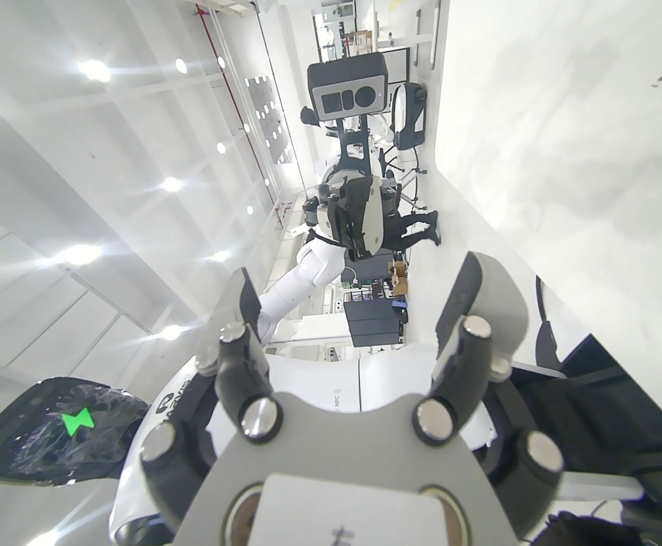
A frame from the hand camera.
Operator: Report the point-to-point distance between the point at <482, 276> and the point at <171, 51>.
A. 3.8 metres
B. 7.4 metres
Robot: B
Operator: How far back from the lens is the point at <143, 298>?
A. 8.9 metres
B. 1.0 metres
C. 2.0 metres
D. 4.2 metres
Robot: D
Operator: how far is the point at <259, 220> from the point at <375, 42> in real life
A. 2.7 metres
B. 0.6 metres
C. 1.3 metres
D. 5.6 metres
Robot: D
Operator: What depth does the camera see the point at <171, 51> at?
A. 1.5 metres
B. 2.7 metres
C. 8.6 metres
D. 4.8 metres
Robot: D
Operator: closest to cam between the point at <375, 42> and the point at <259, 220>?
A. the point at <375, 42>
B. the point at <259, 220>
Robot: A
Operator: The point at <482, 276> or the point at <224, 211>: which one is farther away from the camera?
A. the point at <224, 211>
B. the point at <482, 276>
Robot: A
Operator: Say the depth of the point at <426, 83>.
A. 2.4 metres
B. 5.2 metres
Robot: A
